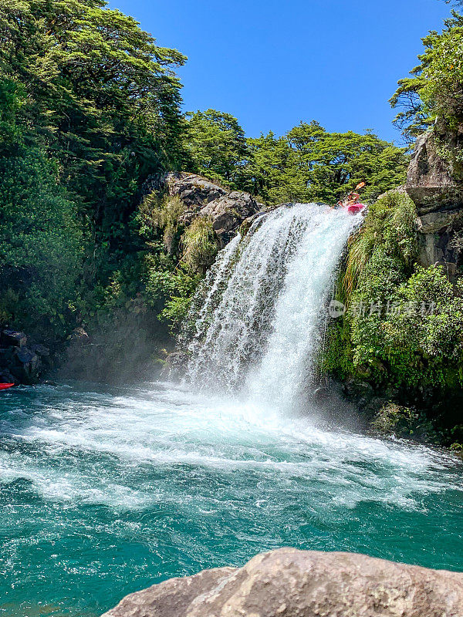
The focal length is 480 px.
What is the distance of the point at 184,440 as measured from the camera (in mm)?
8898

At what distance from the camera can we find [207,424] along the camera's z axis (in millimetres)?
10195

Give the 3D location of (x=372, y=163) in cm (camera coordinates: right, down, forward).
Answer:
(707, -731, 2416)

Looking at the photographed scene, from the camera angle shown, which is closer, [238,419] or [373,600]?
[373,600]

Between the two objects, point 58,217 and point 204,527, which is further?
point 58,217

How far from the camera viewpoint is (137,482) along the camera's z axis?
6734mm

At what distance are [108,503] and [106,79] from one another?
59.8 feet

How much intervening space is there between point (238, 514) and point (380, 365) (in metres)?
6.15

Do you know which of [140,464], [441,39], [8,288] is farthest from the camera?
[8,288]

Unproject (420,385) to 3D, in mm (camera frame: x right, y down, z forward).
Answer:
(4284, 1736, 10875)

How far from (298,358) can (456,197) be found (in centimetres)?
515

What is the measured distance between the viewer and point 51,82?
1686 cm

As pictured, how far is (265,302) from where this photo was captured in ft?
44.7

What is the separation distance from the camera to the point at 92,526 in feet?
17.7

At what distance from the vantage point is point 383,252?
432 inches

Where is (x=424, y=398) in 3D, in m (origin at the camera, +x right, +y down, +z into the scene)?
(4.37, 2.03, 10.87)

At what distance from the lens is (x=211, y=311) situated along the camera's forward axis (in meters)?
15.3

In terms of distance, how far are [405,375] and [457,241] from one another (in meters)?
3.09

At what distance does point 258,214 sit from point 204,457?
9.28 meters

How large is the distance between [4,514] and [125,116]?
55.2 ft

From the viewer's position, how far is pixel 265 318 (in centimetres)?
1352

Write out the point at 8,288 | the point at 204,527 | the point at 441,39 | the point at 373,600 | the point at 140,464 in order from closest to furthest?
1. the point at 373,600
2. the point at 204,527
3. the point at 140,464
4. the point at 441,39
5. the point at 8,288

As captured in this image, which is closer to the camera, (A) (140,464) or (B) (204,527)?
(B) (204,527)
